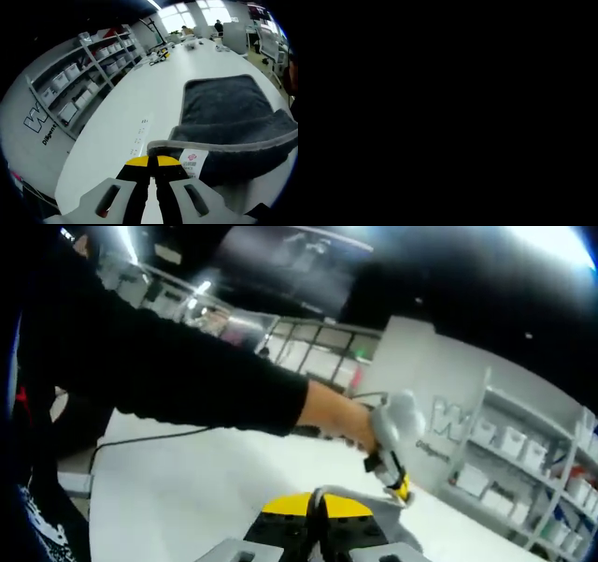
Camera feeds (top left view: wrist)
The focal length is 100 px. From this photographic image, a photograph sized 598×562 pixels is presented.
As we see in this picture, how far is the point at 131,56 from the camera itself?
10.544 ft

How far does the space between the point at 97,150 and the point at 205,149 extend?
1.409 ft

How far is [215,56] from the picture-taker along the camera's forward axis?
1.608 ft

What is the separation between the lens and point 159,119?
34.1 centimetres

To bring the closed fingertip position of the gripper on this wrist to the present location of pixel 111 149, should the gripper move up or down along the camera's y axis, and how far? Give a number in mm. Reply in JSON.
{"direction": "down", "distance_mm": 95}

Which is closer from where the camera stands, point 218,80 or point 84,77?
point 218,80

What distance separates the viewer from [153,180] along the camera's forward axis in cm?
19.5

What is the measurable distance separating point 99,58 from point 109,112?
8.167 ft

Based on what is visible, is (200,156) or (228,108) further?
(228,108)

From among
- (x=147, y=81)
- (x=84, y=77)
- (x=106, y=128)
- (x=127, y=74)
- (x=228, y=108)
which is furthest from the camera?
(x=84, y=77)

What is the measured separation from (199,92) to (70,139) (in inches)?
97.53

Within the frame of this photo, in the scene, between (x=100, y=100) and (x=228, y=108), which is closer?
(x=228, y=108)

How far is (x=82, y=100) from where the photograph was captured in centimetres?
177.3

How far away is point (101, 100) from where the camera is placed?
252.4 centimetres

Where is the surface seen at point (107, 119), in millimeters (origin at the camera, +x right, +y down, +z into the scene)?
(-253, 43, 537)

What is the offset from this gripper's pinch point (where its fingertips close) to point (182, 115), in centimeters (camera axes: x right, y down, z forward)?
(10.0, -4.1, 16.9)

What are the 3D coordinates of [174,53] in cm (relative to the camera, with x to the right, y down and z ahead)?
(26.4, -64.9, 94.1)

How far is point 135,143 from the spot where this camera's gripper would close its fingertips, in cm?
19.9

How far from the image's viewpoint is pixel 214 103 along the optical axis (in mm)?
257

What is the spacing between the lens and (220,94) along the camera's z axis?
264 millimetres

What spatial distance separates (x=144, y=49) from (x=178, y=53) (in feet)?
15.805

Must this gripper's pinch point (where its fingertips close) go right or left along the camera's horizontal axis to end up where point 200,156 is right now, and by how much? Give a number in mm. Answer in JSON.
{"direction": "right", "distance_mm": 56}

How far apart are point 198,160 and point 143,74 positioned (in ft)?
2.680

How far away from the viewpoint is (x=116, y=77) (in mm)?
2847

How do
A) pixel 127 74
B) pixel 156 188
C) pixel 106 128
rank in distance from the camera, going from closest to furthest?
pixel 156 188
pixel 106 128
pixel 127 74

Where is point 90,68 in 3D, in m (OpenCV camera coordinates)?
(-1.716, -1.247, 2.266)

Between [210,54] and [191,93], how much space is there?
0.501 m
